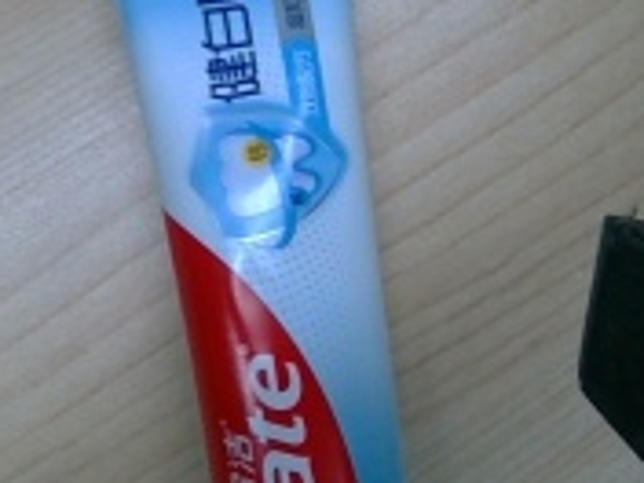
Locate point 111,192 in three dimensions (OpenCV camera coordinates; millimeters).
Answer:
(-49, -11, 180)

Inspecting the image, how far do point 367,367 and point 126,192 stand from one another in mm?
68

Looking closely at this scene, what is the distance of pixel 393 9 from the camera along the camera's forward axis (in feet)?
0.602

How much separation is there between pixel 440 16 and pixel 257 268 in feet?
0.244

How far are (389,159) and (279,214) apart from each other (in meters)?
0.039

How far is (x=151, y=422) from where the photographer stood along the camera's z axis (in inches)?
7.16

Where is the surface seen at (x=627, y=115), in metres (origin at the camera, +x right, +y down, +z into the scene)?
(0.066, -0.028, 0.188)

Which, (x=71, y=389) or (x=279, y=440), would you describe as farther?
(x=71, y=389)

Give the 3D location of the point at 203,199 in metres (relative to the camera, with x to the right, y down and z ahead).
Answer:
(-0.024, -0.008, 0.156)

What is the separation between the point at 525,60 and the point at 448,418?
0.082 meters

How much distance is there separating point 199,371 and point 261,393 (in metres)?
0.015

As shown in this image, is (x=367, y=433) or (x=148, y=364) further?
(x=148, y=364)

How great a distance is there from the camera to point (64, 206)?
17.9cm

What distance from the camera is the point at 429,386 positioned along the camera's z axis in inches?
7.32

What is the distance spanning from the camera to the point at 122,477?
0.596 ft

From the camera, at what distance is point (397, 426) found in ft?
0.545

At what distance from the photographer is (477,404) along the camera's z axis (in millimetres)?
187

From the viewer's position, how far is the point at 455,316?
0.610ft

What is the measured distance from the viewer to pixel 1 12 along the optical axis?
17.6 centimetres

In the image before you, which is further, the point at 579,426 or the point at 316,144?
the point at 579,426
